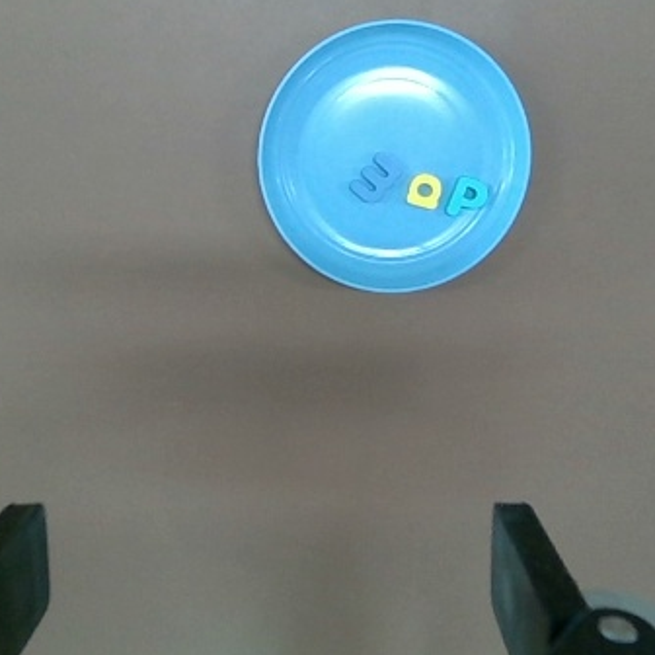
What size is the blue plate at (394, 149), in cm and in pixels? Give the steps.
Real size ≈ 19.6 cm
Opposite edges: (394, 20), (394, 291)
Size in the image = 291 - 20 = 271 px
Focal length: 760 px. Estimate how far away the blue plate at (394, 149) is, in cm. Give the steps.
Depth = focal length · real size / size in the image = 760 · 19.6 / 271 = 55.0 cm
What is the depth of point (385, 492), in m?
0.62
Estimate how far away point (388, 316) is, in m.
0.59
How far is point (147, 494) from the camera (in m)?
0.61
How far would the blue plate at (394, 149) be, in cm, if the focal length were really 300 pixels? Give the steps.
Depth = focal length · real size / size in the image = 300 · 19.6 / 271 = 21.7 cm
